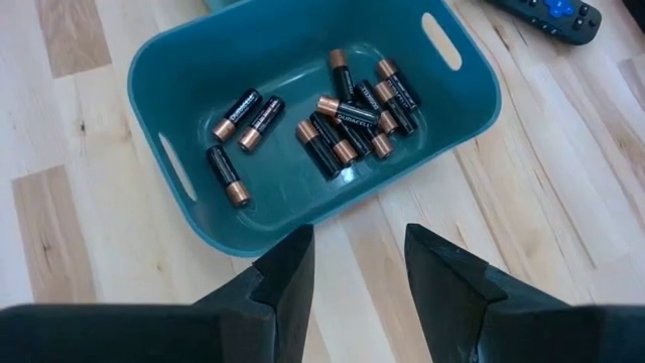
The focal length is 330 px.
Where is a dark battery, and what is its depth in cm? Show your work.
Position in the image: (274, 106)
Endpoints: (243, 149), (280, 99)
Size in the image = sqrt((280 - 243)^2 + (149 - 99)^2) = 62 px
Real size: about 5.0 cm
Distance from the camera = focal length * real size / size in the image = 330 * 5.0 / 62 = 26.6 cm
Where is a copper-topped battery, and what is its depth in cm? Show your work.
Position in the image: (249, 100)
Endpoints: (216, 138), (257, 91)
Size in the image = sqrt((257 - 216)^2 + (138 - 91)^2) = 62 px
Real size: about 4.9 cm
Distance from the camera = focal length * real size / size in the image = 330 * 4.9 / 62 = 26.1 cm
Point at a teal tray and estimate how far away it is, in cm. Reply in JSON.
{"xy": [258, 45], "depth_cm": 23.9}
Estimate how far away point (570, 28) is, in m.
0.298
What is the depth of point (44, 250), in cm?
23.2
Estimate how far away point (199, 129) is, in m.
0.255
